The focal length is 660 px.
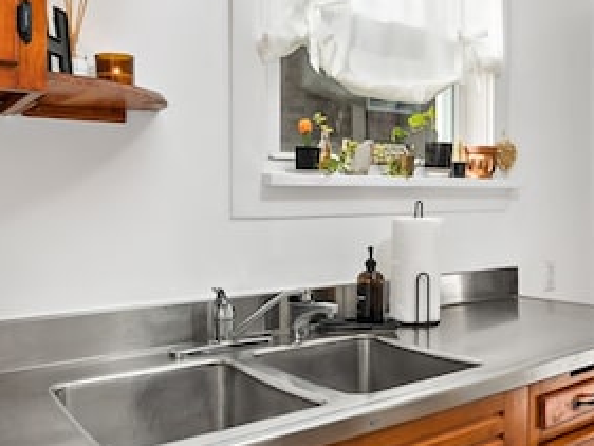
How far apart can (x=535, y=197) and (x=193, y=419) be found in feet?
5.32

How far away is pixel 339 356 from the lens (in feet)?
5.56

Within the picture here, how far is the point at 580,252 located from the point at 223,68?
68.3 inches

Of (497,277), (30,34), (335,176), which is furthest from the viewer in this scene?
(497,277)

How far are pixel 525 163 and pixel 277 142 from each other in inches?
42.4

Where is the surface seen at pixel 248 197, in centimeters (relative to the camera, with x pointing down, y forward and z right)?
(-7, 177, -13)

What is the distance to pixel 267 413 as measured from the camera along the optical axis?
4.57ft

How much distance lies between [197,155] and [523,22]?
1463 millimetres

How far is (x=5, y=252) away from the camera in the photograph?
56.9 inches

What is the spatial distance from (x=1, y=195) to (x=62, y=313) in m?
0.29

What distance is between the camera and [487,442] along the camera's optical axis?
1356mm

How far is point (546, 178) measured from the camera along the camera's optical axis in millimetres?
2542

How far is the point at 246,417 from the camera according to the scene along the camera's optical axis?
1.45 metres

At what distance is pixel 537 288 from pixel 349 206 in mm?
977

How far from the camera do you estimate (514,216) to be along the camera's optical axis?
7.94 ft

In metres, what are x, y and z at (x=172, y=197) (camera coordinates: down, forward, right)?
(-0.06, 1.66, -0.30)

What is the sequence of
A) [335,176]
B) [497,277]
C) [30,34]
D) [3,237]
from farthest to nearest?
[497,277], [335,176], [3,237], [30,34]

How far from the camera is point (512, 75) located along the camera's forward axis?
242 centimetres

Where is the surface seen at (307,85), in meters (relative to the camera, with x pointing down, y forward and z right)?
(-0.42, 2.01, 0.04)

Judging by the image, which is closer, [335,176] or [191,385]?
[191,385]

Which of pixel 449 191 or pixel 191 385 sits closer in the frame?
pixel 191 385

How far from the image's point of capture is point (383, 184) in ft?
6.60

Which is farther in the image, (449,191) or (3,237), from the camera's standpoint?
(449,191)
